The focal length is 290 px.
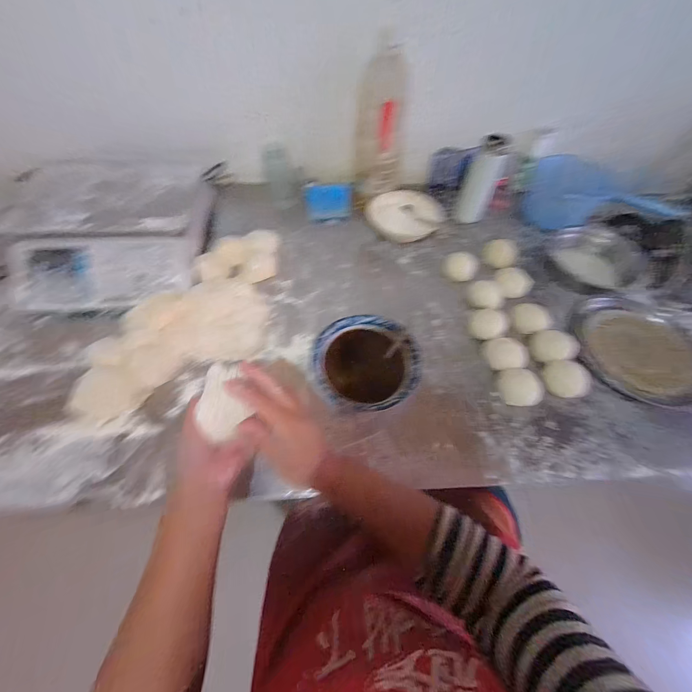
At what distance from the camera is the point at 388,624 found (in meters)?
0.314

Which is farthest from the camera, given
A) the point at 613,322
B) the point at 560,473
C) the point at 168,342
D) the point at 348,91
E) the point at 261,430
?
the point at 348,91

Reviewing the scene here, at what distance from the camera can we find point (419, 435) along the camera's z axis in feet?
1.539

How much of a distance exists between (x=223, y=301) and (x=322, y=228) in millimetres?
303

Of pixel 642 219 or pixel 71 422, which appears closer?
pixel 71 422

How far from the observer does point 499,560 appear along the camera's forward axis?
0.273 m

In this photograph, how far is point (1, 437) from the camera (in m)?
0.440

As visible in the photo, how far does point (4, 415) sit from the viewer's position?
1.523 feet

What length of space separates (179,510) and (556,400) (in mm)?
563

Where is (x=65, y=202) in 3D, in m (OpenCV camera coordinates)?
(-0.559, -0.286, 0.581)

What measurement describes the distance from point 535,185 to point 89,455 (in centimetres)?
115.5

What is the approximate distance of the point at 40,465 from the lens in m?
0.424

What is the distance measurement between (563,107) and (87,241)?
1150mm

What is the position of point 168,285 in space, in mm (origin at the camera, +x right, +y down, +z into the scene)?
(-345, -118, 566)

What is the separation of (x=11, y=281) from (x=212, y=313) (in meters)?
0.370

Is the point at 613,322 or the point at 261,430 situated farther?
the point at 613,322

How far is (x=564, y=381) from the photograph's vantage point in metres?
0.499

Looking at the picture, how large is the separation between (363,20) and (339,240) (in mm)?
420

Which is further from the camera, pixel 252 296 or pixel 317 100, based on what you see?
pixel 317 100

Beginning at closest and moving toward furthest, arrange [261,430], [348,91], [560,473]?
[261,430] → [560,473] → [348,91]

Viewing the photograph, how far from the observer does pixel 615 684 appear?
0.194 m

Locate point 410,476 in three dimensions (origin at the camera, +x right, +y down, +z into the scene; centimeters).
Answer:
(9.7, 19.7, 44.0)

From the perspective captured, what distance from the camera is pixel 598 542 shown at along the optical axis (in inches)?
63.78
